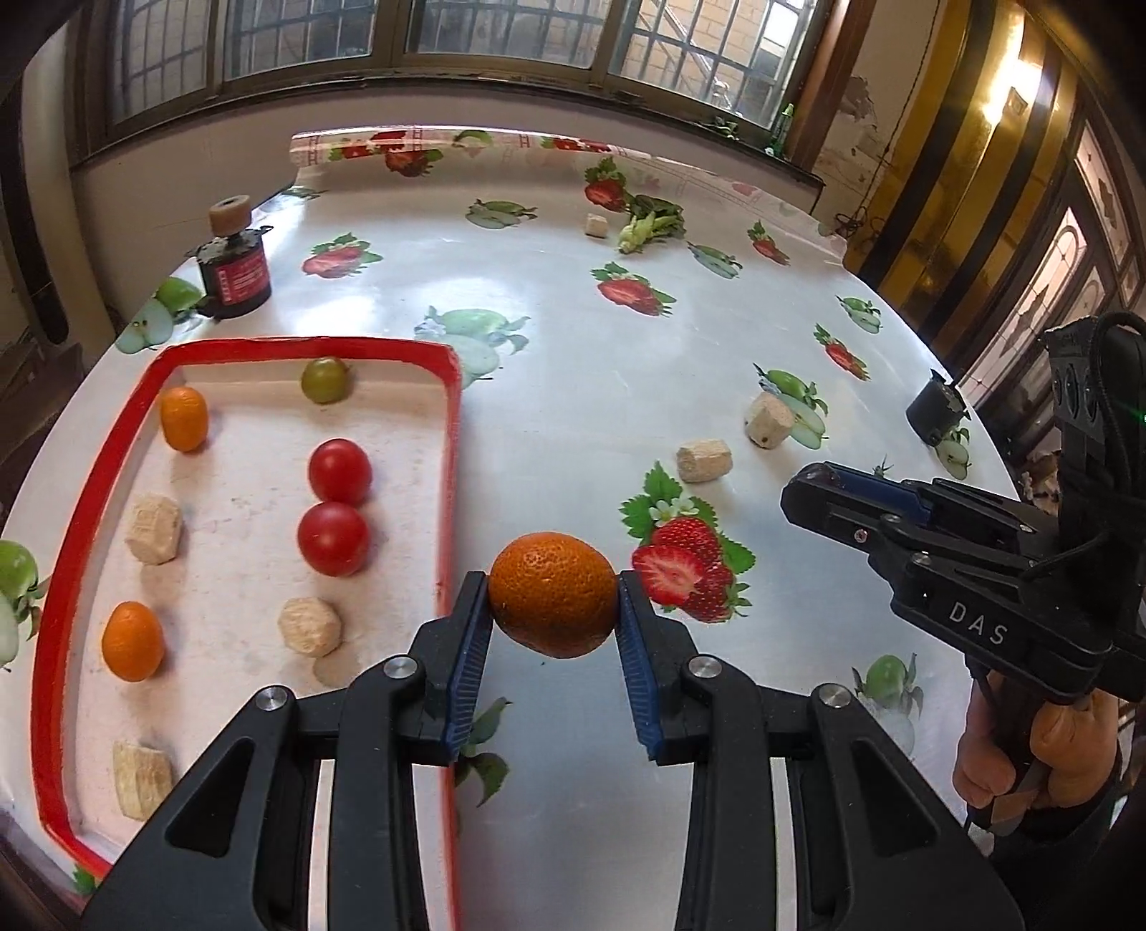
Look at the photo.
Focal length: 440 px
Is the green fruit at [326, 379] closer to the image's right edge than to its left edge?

no

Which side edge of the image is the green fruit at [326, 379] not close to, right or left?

right

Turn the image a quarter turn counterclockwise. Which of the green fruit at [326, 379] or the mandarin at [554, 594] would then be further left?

the green fruit

